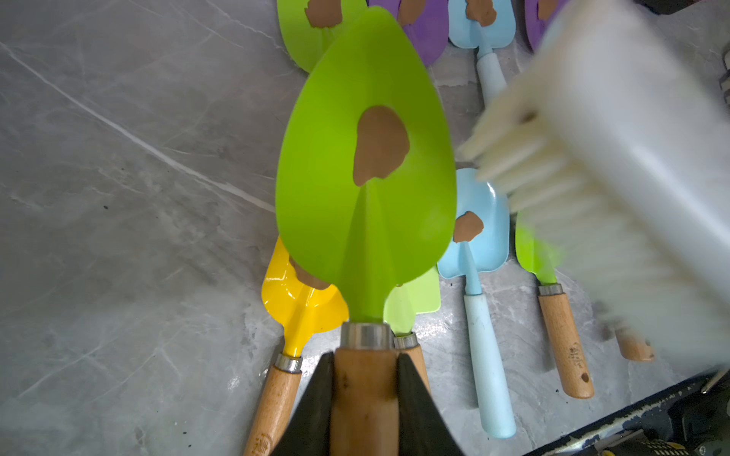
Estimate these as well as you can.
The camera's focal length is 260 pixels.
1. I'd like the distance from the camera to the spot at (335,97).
about 0.097 m
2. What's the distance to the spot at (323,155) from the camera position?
about 0.098 m
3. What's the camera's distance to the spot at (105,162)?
about 0.170 m
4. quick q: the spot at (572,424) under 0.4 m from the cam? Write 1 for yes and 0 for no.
1
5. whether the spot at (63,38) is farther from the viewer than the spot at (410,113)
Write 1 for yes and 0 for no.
1
